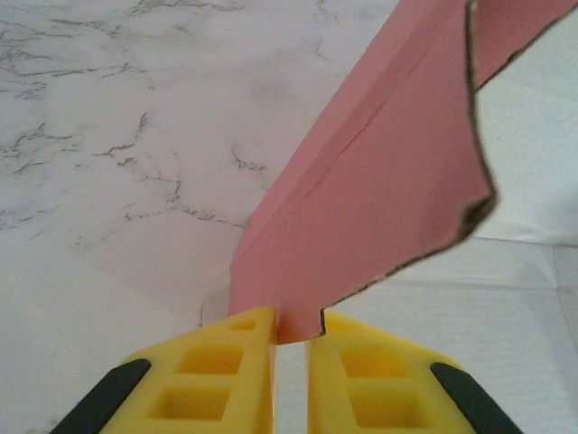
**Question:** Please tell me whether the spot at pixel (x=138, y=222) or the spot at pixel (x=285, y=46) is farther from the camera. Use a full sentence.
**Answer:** Checking the spot at pixel (x=138, y=222) against the spot at pixel (x=285, y=46), the farther from the camera turns out to be the spot at pixel (x=285, y=46).

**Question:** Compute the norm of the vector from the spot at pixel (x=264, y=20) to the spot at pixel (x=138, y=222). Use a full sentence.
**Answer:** In the real scene, the spot at pixel (x=264, y=20) and the spot at pixel (x=138, y=222) are separated by 15.0 cm, point to point.

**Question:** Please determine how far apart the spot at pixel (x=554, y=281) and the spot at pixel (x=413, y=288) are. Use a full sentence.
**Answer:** The Euclidean distance from the spot at pixel (x=554, y=281) to the spot at pixel (x=413, y=288) measures 11.6 cm.

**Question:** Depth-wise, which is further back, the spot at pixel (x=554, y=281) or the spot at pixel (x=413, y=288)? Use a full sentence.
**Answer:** Given the spot at pixel (x=554, y=281) and the spot at pixel (x=413, y=288), the farther one from the lens is the spot at pixel (x=554, y=281).

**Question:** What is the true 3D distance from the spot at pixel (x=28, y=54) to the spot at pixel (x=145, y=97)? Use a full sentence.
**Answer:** The vector from the spot at pixel (x=28, y=54) to the spot at pixel (x=145, y=97) has a length of 4.9 cm.

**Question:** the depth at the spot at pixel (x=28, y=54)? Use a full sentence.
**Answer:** The distance from the camera to the spot at pixel (x=28, y=54) is 14.9 cm.

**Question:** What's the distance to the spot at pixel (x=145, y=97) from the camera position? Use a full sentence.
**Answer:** The spot at pixel (x=145, y=97) has a depth from the camera of 16.2 cm.

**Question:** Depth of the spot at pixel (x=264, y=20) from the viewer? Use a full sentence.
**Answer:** In camera coordinates, the spot at pixel (x=264, y=20) has a depth of 21.4 cm.

